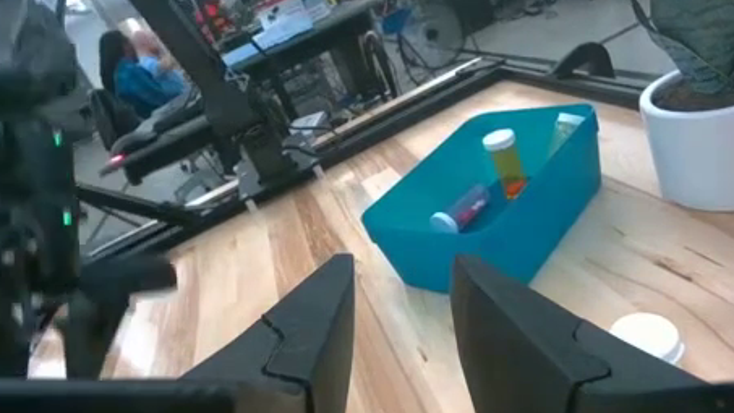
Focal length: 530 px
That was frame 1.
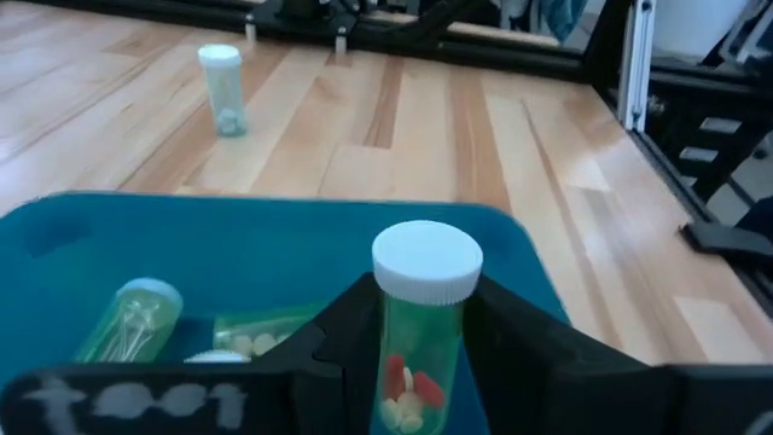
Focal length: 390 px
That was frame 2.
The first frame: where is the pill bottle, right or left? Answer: Right.
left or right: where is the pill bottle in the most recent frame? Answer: Left.
